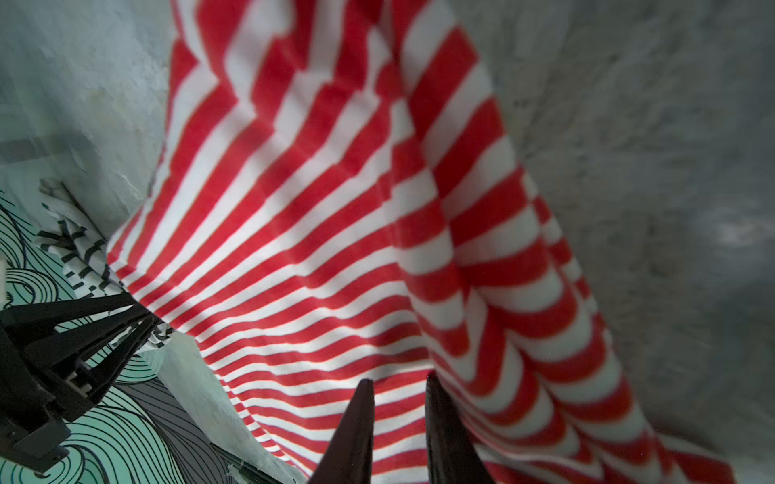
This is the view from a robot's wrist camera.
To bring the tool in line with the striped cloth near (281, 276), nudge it left.
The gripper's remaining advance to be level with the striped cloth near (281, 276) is 2 centimeters.
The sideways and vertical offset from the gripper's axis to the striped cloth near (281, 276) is 4 centimeters left and 3 centimeters up.
